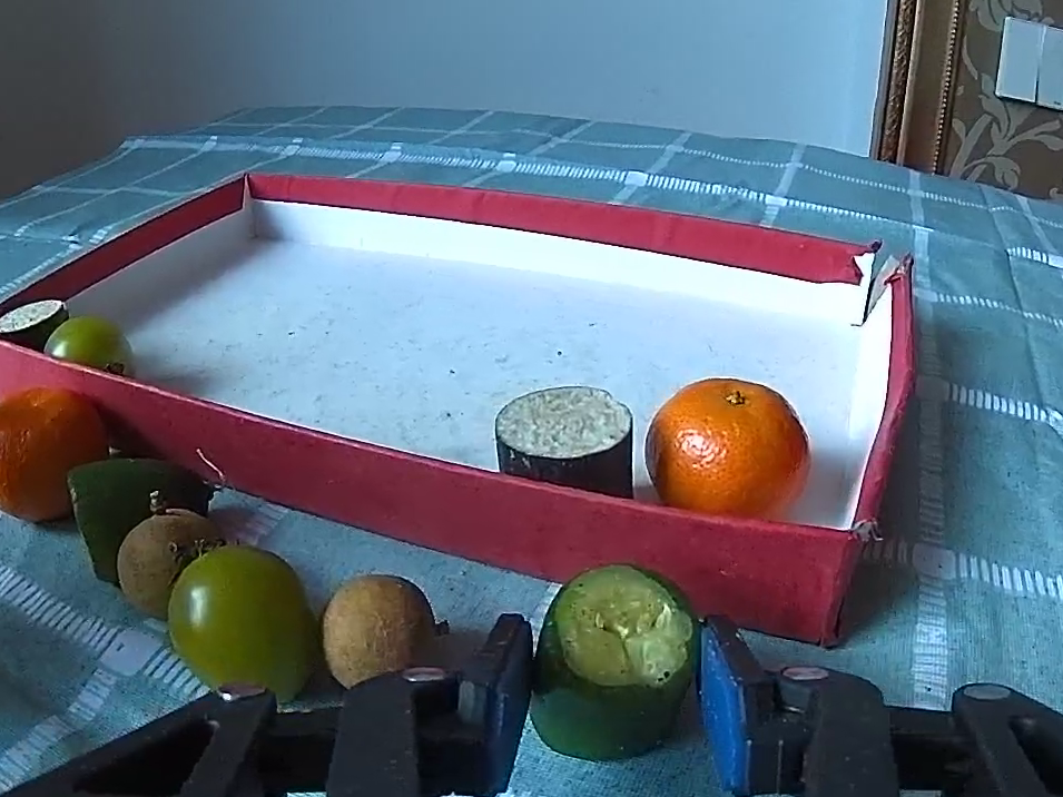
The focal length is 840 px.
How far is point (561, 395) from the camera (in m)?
0.22
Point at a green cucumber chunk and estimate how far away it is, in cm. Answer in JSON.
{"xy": [617, 661], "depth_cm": 13.5}
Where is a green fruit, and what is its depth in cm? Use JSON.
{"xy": [90, 342], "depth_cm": 24.0}
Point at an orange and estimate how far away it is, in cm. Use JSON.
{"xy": [728, 448], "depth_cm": 20.5}
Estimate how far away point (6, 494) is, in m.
0.19
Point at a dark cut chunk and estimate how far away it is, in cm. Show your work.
Position in the image: (563, 439)
Edge pixels: (495, 441), (632, 441)
Span in pixels = 632 - 495 = 137 px
Actual span: about 3.3 cm
Depth = focal length * actual span / span in pixels = 840 * 3.3 / 137 = 20.2 cm
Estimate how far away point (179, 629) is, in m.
0.16
